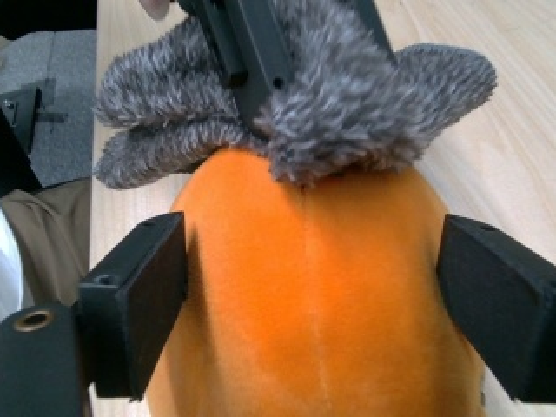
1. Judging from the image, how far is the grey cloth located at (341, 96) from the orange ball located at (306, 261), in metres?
0.038
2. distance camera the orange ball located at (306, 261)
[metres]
0.082
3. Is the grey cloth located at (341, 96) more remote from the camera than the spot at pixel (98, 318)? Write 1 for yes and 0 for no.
1
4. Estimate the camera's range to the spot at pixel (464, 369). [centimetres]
8.6
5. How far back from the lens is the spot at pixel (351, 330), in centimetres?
7.9
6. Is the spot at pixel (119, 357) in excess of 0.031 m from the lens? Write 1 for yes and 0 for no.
1
